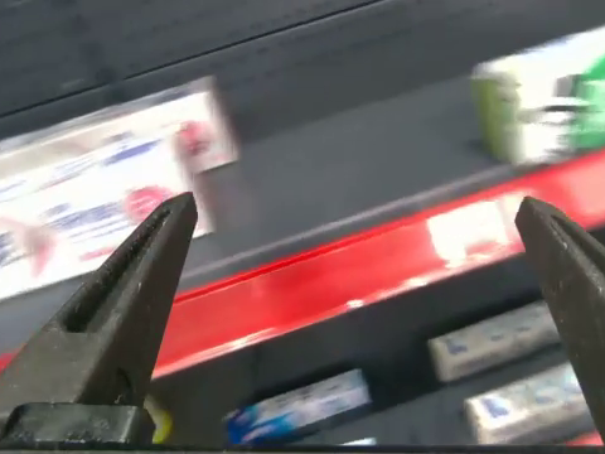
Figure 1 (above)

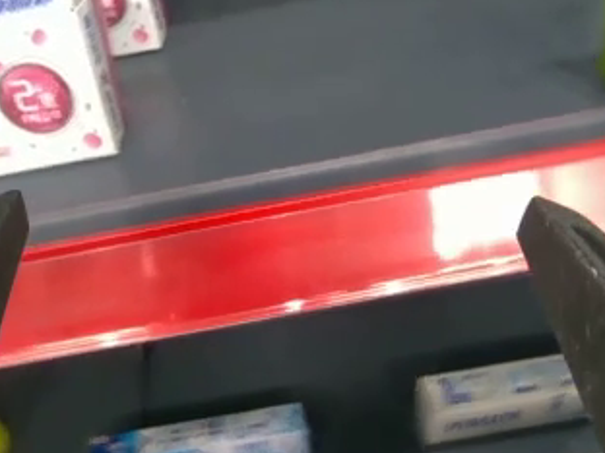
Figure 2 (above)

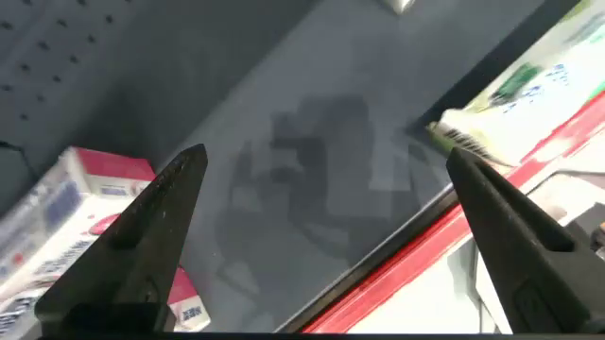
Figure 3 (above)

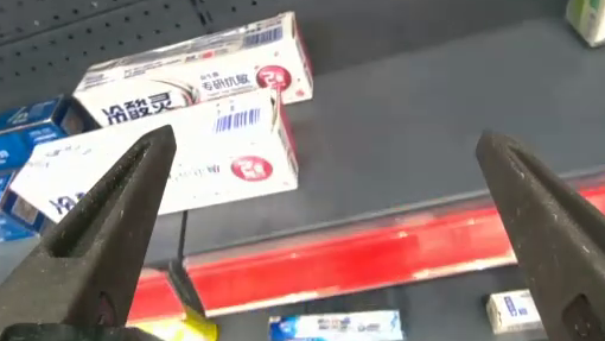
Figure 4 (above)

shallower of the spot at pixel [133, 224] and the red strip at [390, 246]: the spot at pixel [133, 224]
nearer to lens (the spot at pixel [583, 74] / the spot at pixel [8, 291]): the spot at pixel [8, 291]
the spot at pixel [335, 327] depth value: 586mm
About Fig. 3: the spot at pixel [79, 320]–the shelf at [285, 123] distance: 166mm
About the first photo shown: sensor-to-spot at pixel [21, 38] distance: 360mm
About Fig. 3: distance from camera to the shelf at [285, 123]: 211mm
